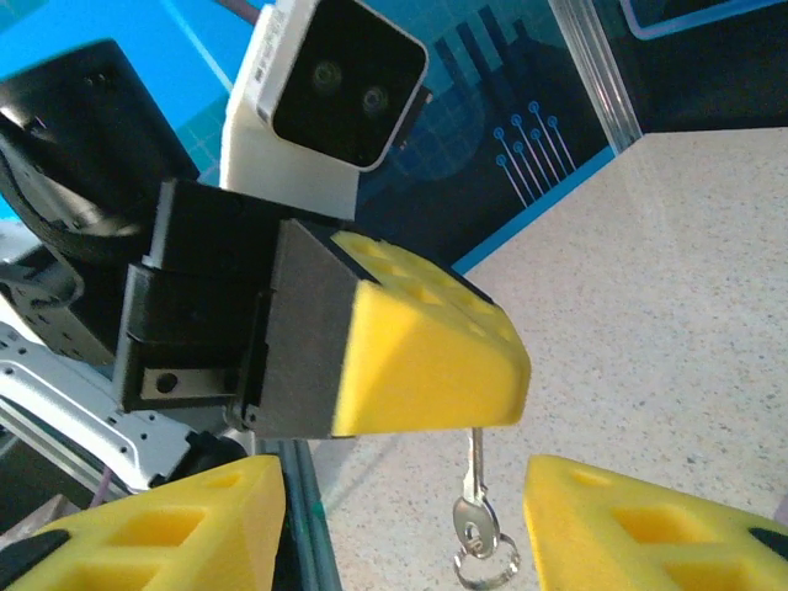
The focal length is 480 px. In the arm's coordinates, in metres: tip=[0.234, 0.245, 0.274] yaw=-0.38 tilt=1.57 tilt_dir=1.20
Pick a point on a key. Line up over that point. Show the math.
Key: pixel (473, 499)
Where the gripper would land: (470, 558)
Offset right in the picture ≈ 0.007 m
Offset up in the picture ≈ 0.008 m
Picture right, in the arm's axes = (cos(yaw), sin(yaw)) = (cos(-0.38), sin(-0.38)) = (0.929, -0.371)
Picture up, in the arm's axes = (-sin(yaw), cos(yaw)) = (0.371, 0.929)
Move = offset right · picture right + offset up · picture up = 0.007 · (0.929, -0.371) + 0.008 · (0.371, 0.929) = (0.009, 0.005) m
Target = tip + move = (0.234, 0.245) + (0.009, 0.005) = (0.243, 0.250) m
Length of the move = √(0.009² + 0.005²) = 0.010 m
Lined up before moving (within 0.02 m)? 0.010 < 0.02, so yes
